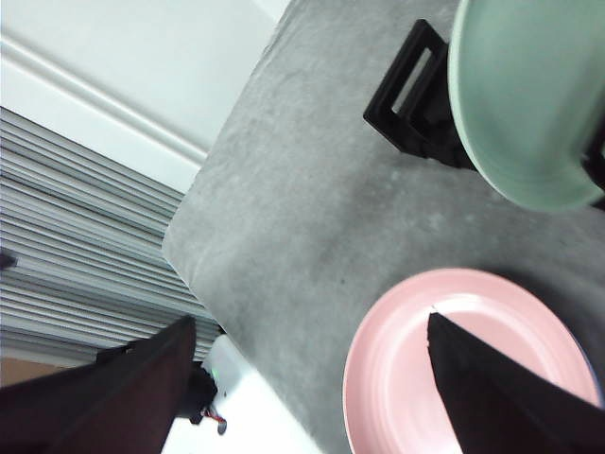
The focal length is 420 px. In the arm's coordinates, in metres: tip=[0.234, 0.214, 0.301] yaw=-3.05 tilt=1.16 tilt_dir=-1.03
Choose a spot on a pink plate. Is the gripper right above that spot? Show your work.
Pink plate: at (395, 413)
Going straight down, the gripper lands at: (596, 437)
Error right in the image: about -0.149 m
Error up in the image: about 0.033 m
Image right, in the arm's axes = (cos(yaw), sin(yaw)) = (cos(-3.05), sin(-3.05)) = (-0.996, -0.091)
Image up, in the arm's axes = (-sin(yaw), cos(yaw)) = (0.091, -0.996)
Move = error right * image right + error up * image up = -0.149 * (-0.996, -0.091) + 0.033 * (0.091, -0.996) = (0.151, -0.019) m
New position = tip + move = (0.234, 0.214) + (0.151, -0.019) = (0.385, 0.195) m
Distance to move = sqrt(0.151^2 + (-0.019)^2) = 0.152 m
Lined up (within 0.02 m)? 0.152 >= 0.02, so no
